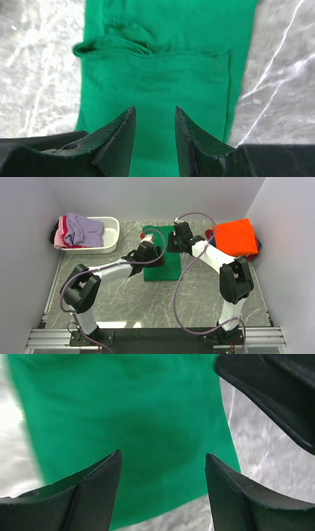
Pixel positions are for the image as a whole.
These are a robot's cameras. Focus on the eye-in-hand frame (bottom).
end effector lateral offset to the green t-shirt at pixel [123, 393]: left: 4 cm
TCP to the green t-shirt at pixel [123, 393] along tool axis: 8 cm
